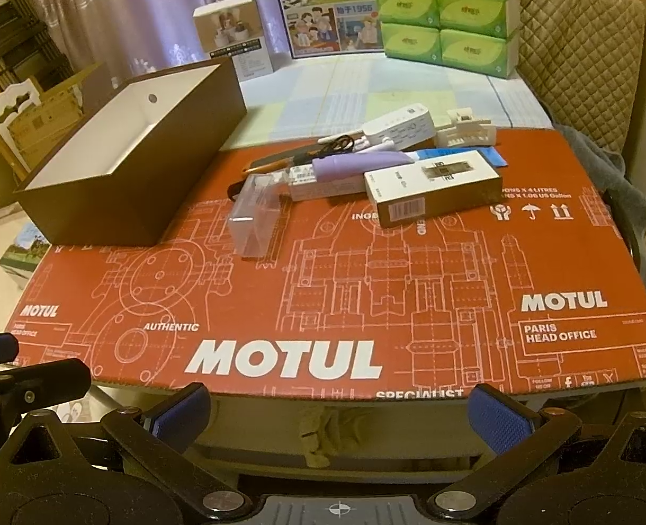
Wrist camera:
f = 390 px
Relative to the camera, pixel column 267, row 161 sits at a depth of 53.3cm.
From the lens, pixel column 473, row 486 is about 5.7cm away.
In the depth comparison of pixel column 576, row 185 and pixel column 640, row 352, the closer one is pixel column 640, row 352.
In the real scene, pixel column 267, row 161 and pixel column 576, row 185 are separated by 40.9cm, point to point.
